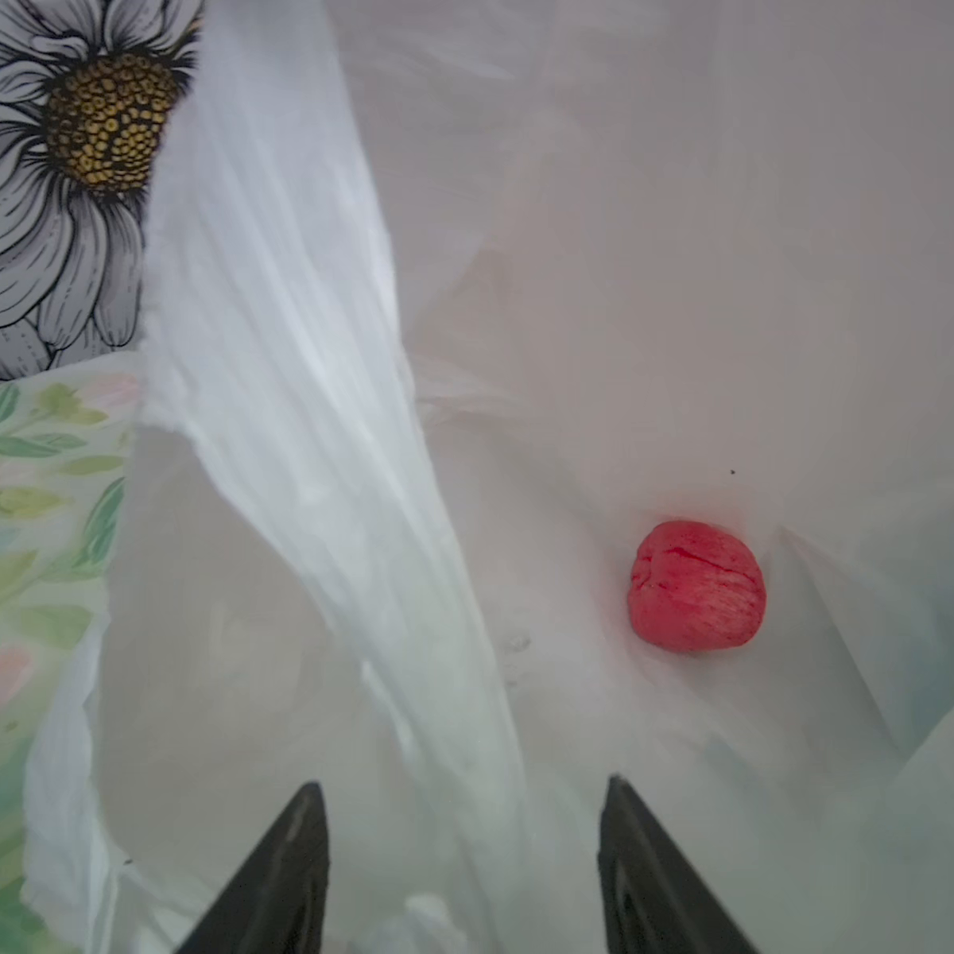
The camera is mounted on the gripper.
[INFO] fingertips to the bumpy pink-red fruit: 8.7 in.
